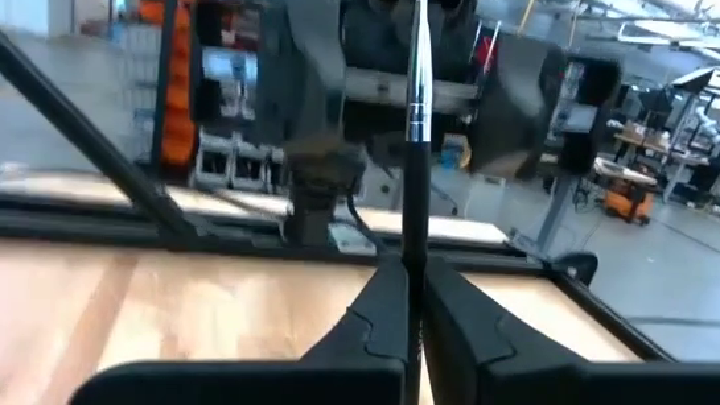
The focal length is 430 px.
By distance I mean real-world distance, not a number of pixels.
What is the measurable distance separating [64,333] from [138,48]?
2.233 metres

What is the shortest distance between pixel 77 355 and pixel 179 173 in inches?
81.32

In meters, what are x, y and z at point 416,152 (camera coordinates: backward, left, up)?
(-0.097, -0.013, 0.011)

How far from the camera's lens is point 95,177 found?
21.03 inches

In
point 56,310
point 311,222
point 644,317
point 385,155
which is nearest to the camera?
point 385,155

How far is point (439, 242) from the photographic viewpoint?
23.65 inches

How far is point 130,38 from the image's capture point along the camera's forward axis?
216.4 centimetres

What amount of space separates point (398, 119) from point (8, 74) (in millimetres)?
343

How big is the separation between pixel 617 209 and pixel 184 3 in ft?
14.218

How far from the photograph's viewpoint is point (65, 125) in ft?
1.224

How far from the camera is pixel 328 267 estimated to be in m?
0.497

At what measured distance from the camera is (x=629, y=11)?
14.920ft

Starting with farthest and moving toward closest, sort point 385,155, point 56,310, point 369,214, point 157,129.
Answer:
point 157,129 → point 369,214 → point 56,310 → point 385,155

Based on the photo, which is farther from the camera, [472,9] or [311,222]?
[311,222]

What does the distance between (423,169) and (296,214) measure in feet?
1.301

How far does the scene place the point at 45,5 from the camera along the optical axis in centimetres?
418.7

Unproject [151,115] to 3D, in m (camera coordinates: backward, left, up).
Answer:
(-2.255, 1.091, 0.457)

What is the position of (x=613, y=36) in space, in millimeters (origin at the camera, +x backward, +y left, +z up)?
(-4658, -2826, 1854)

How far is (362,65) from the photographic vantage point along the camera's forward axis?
18.3 centimetres

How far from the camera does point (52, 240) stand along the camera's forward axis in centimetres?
41.1

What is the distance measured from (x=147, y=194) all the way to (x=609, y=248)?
383.3cm

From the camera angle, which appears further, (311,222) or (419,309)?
(311,222)

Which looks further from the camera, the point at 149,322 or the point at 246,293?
the point at 246,293
